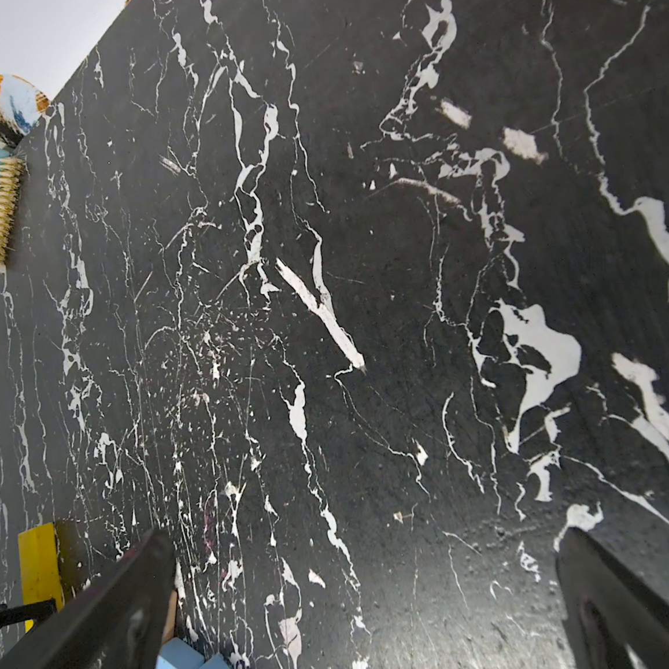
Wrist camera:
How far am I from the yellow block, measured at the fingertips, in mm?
approximately 383 mm

